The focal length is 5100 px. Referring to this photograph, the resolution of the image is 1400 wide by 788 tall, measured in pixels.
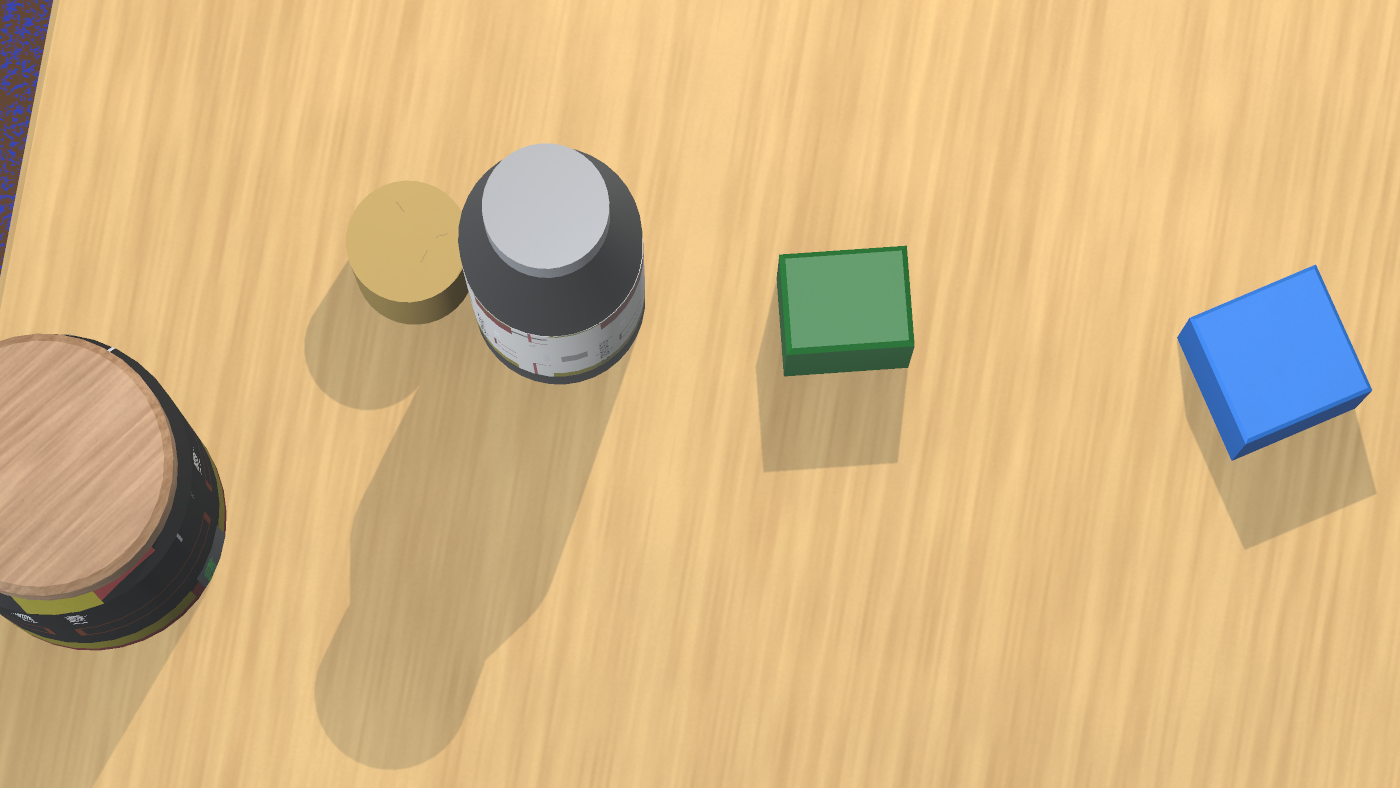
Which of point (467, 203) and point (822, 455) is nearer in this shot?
point (467, 203)

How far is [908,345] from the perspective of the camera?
1296 millimetres

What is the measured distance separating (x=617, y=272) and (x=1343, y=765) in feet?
0.793

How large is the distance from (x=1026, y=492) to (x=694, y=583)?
90 millimetres

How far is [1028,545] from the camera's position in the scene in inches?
52.30

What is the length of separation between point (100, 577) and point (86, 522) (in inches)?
0.53

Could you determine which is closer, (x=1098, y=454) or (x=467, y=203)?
(x=467, y=203)

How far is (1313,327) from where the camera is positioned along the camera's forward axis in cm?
130.1

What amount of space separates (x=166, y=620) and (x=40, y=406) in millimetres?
112

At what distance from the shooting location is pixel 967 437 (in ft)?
4.371

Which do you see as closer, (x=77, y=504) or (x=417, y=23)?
(x=77, y=504)

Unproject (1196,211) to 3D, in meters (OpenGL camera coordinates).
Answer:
(0.130, 0.048, -1.341)

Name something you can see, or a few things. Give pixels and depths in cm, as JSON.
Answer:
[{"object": "cylinder", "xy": [407, 252], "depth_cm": 130.1}, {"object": "block", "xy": [1274, 362], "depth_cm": 129.9}]

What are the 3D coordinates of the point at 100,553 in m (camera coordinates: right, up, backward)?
(-0.142, -0.038, -1.206)

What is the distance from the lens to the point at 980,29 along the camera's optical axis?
1348mm

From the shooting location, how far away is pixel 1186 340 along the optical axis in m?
1.322

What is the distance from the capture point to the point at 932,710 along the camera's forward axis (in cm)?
132.2

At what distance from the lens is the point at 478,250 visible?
122.7cm
